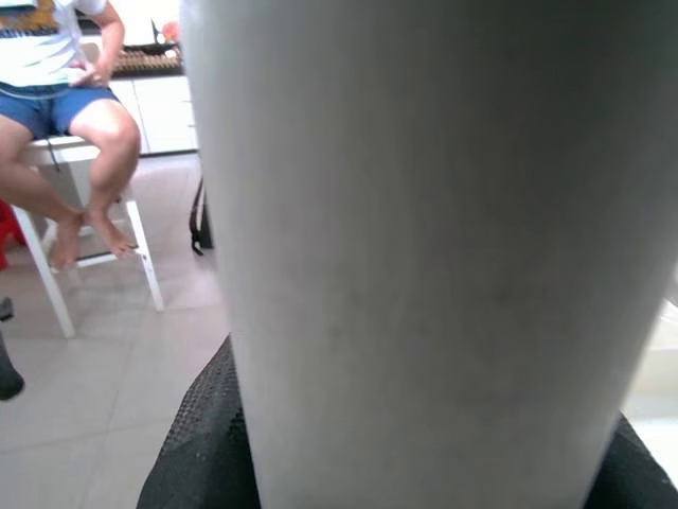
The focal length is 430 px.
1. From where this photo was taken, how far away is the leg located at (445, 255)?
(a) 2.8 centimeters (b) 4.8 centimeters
(b) 4.8 centimeters
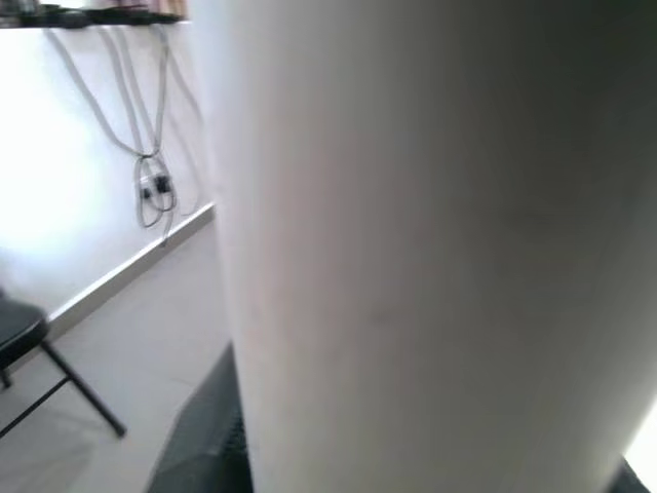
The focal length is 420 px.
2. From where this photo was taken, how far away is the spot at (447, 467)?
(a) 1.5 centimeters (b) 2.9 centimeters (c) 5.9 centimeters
(c) 5.9 centimeters
